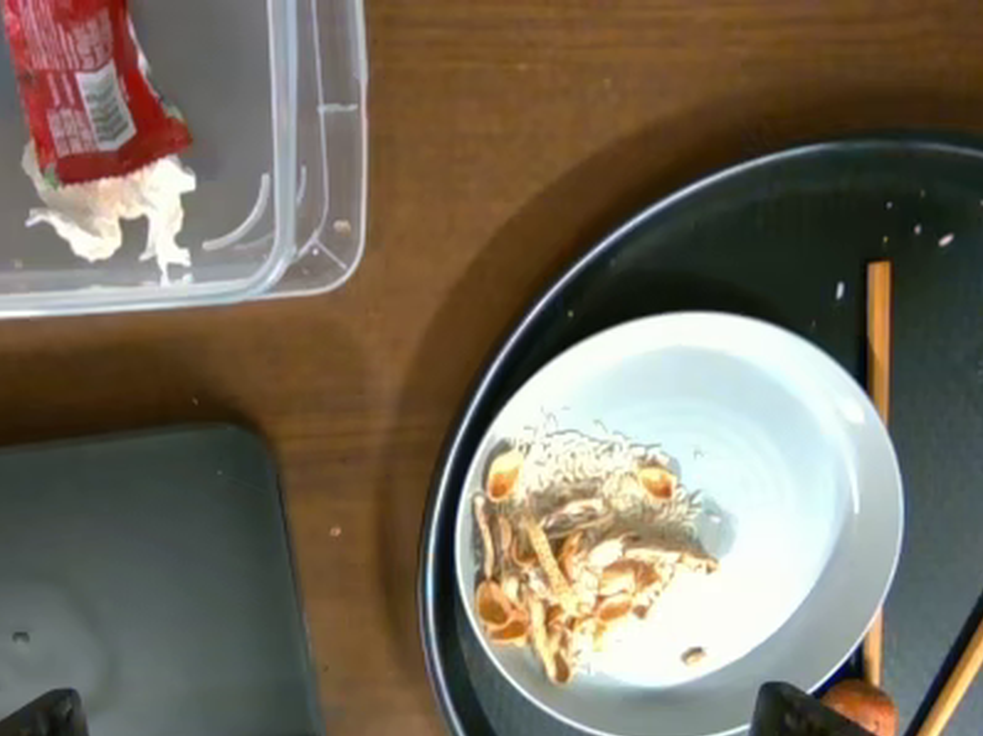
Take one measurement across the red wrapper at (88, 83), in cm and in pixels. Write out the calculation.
Real size ≈ 4.4 cm
Opposite edges: (20, 99), (145, 71)
Size in pixels = √((145 − 20)² + (99 − 71)²) = 128 px
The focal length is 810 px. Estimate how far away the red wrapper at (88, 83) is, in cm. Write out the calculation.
Depth = focal length × real size ÷ size in pixels = 810 × 4.4 ÷ 128 = 27.8 cm
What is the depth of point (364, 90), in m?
0.313
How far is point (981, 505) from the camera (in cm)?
35.1
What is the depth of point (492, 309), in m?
0.333
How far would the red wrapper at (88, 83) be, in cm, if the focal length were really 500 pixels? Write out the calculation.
Depth = focal length × real size ÷ size in pixels = 500 × 4.4 ÷ 128 = 17.2 cm
